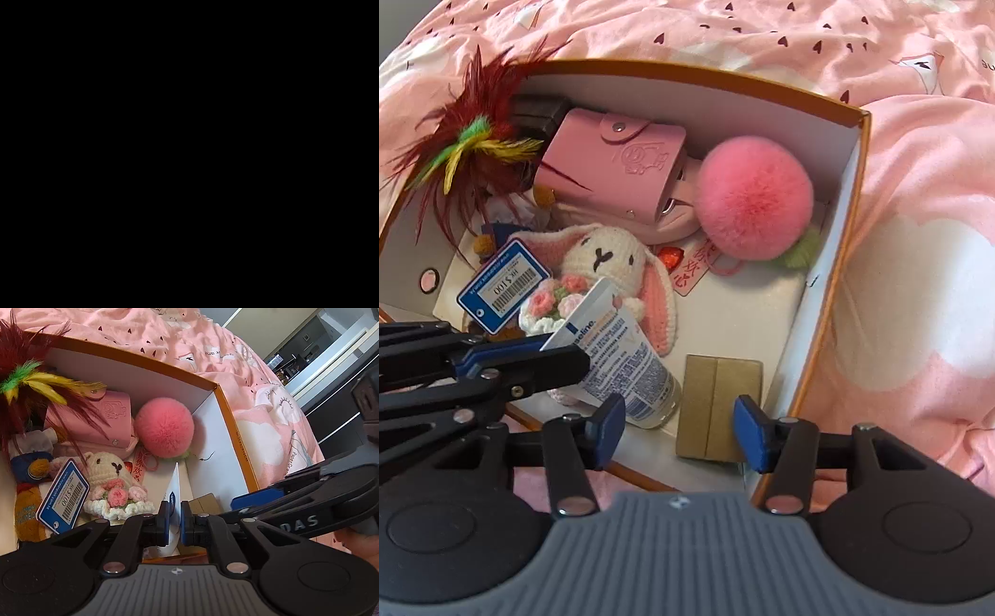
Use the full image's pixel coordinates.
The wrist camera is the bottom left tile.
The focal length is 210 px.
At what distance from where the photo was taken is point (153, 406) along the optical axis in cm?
26.6

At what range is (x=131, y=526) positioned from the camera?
0.088 metres

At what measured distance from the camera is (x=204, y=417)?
1.027 ft

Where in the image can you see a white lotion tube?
[175, 490]

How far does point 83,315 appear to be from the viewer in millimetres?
369

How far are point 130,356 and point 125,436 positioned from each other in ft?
0.316

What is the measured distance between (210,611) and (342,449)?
6.720 feet

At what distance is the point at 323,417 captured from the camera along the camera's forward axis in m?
1.741

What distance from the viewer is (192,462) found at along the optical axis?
0.327 meters

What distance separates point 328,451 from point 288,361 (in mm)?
3458

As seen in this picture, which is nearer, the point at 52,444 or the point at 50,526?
the point at 50,526

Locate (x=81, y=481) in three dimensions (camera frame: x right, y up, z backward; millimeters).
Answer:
(-95, -17, -168)

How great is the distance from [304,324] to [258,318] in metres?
0.703

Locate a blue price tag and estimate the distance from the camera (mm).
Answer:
(64, 496), 144 mm

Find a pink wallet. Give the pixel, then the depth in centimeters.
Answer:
(118, 426), 23.4 centimeters

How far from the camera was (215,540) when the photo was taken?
0.079 meters

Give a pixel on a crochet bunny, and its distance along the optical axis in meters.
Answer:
[111, 482], 0.184 meters

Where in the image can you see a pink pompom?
(164, 427)

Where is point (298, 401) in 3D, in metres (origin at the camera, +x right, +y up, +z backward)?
(1.175, 0.624, -1.967)

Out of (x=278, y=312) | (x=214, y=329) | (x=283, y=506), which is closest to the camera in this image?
(x=283, y=506)

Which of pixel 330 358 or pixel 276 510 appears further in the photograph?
pixel 330 358

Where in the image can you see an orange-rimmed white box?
(234, 426)

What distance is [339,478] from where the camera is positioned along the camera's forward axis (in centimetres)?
11.1
